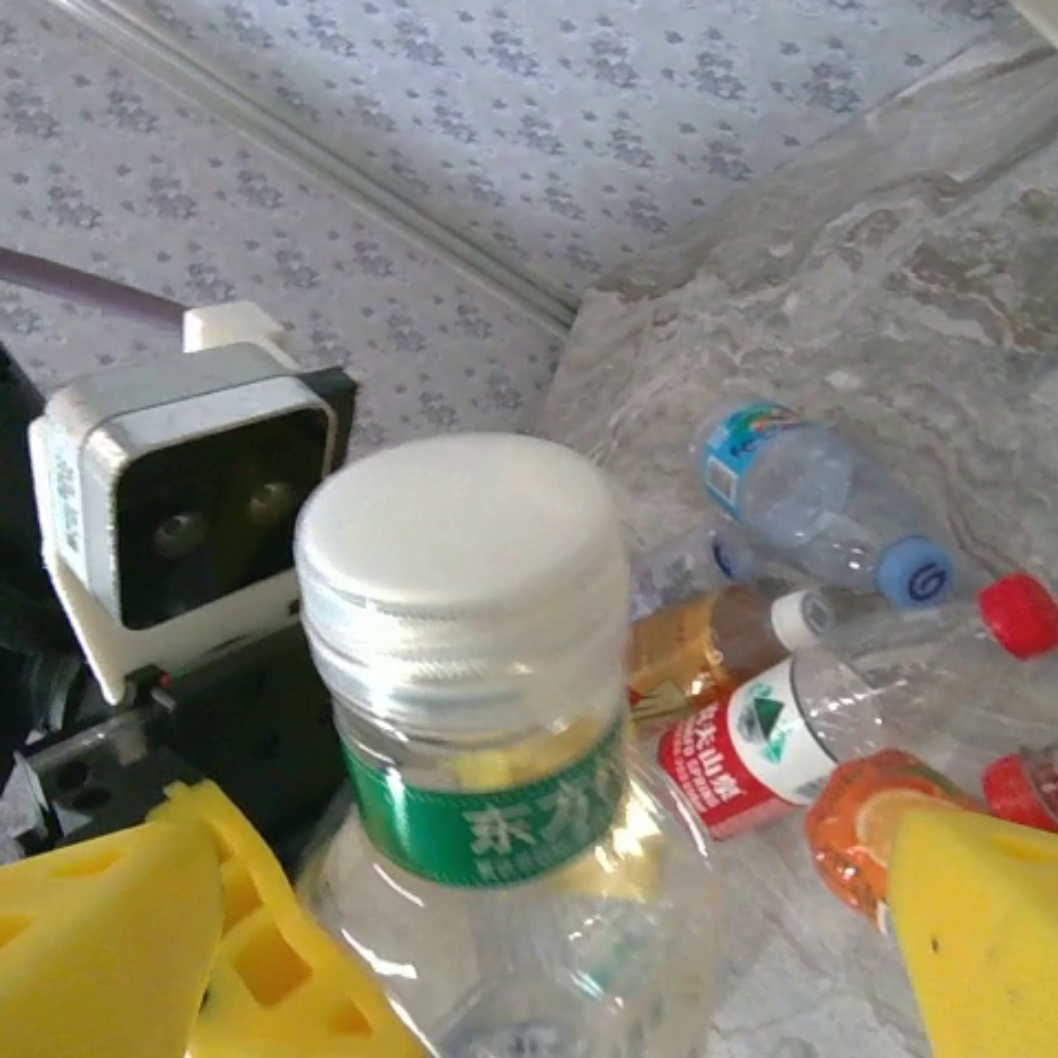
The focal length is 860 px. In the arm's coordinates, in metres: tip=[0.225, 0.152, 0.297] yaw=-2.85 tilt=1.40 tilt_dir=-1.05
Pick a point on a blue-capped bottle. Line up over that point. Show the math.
Blue-capped bottle: pixel (779, 472)
Where the gripper would land: right of the picture
Offset right in the picture ≈ -0.080 m
Offset up in the picture ≈ 0.311 m
Picture right, in the arm's axes = (cos(yaw), sin(yaw)) = (cos(-2.85), sin(-2.85)) = (-0.958, -0.287)
Picture up, in the arm's axes = (-sin(yaw), cos(yaw)) = (0.287, -0.958)
Move = offset right × picture right + offset up × picture up = -0.080 × (-0.958, -0.287) + 0.311 × (0.287, -0.958) = (0.166, -0.275) m
Target = tip + move = (0.225, 0.152) + (0.166, -0.275) = (0.391, -0.123) m
Length of the move = √(0.166² + (-0.275)²) = 0.321 m
Already lined up (within 0.02 m)? 0.321 ≥ 0.02, so no
